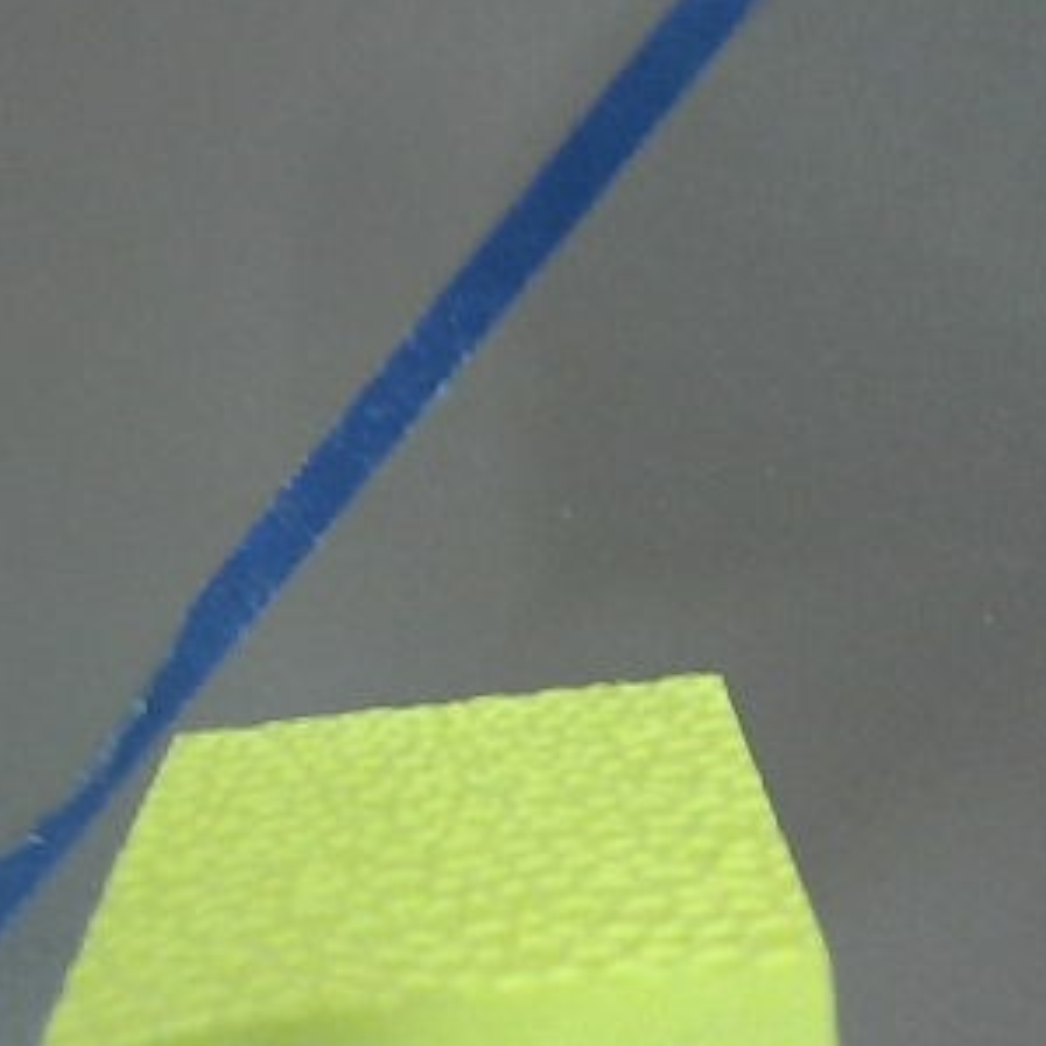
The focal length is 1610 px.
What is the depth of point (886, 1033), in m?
0.254
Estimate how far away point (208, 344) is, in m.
0.268
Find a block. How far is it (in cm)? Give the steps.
Pixel: (411, 984)
Edges: (96, 918), (813, 918)
Apparent size = 813 - 96 = 717 px
True size ≈ 6.3 cm
Depth = focal length × true size / apparent size = 1610 × 6.3 / 717 = 14.1 cm
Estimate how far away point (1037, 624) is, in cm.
24.7
